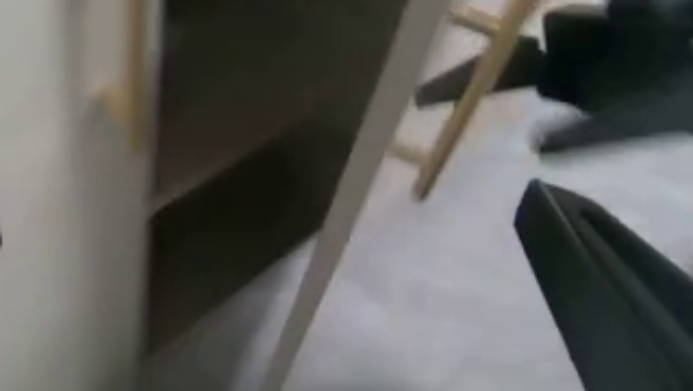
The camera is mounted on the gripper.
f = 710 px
**If you measured straight from the gold handle located at (137, 38) to the spot at pixel (687, 161) with a ruler, what would you get?**
111.8 centimetres

**If you measured straight from the spot at pixel (192, 116) to the spot at pixel (183, 363) with a ruler, what would you get?**
38.3 centimetres

**If you measured straight from the spot at pixel (333, 11) to the spot at pixel (489, 318) with a ruler, what would you get?**
55.2 centimetres

**If you measured straight from the spot at pixel (459, 222) to the spot at pixel (689, 194) with a ruler, what would you get?**
34.9 centimetres

